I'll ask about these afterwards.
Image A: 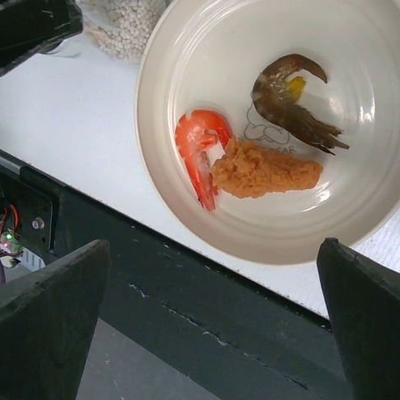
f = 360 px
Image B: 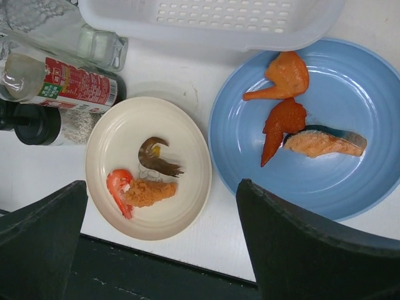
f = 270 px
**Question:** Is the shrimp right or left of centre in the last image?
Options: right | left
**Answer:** left

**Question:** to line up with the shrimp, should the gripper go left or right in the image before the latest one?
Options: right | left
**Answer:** right

